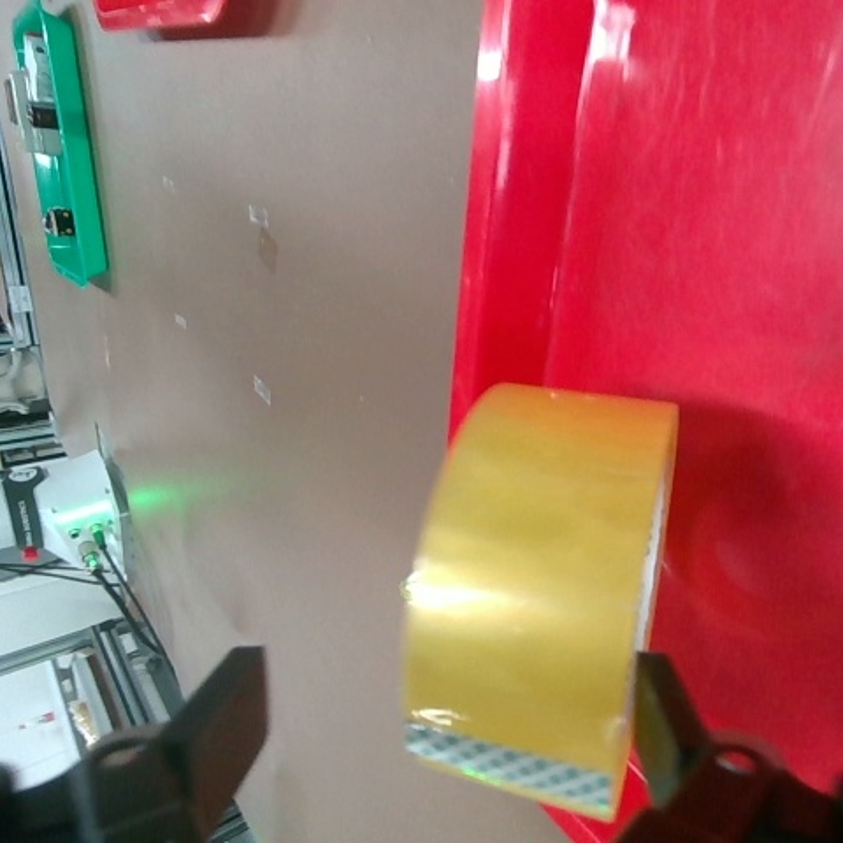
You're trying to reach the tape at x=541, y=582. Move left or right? right
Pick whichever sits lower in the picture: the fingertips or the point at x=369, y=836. the point at x=369, y=836
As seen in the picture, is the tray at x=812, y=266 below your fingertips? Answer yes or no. no
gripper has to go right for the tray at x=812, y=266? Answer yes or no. yes
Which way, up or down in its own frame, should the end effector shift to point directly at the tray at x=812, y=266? up
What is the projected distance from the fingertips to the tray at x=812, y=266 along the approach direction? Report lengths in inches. 1.2
